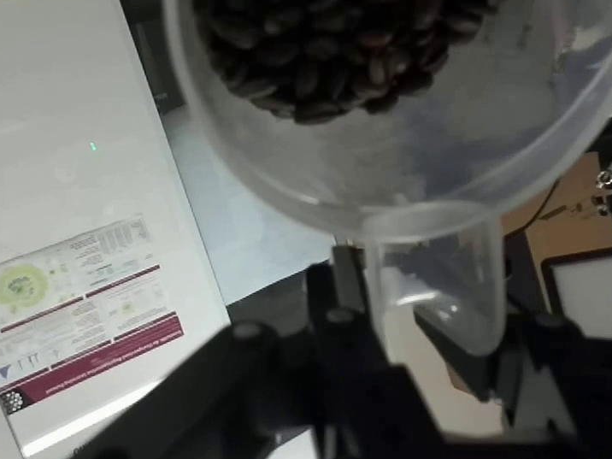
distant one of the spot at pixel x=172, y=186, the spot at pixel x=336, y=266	spot at pixel x=172, y=186
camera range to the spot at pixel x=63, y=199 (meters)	2.20
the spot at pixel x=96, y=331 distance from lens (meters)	2.33
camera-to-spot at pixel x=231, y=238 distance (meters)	2.65
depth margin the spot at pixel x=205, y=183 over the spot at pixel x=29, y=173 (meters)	0.44
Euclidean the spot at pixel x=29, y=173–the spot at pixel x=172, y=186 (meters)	0.52
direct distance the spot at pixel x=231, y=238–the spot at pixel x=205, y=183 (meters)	0.26
